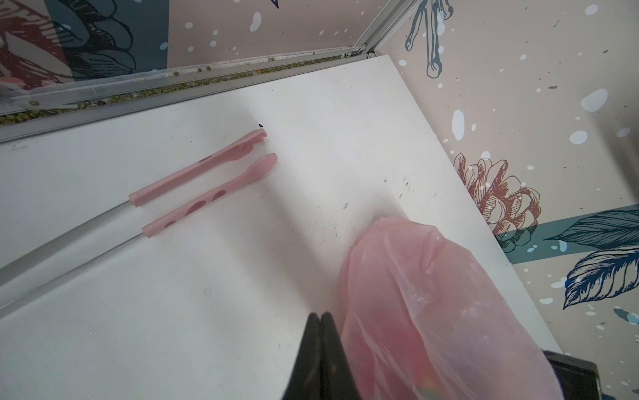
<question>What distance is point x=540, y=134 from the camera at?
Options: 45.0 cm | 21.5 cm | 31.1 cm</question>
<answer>45.0 cm</answer>
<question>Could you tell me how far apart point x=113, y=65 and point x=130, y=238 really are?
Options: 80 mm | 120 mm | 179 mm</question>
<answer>179 mm</answer>
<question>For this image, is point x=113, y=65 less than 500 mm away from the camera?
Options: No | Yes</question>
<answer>Yes</answer>
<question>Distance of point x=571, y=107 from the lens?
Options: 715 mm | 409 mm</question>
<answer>409 mm</answer>
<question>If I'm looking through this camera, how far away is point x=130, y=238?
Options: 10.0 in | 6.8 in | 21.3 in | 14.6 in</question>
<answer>6.8 in</answer>
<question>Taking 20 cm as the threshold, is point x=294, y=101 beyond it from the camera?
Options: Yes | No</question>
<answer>Yes</answer>
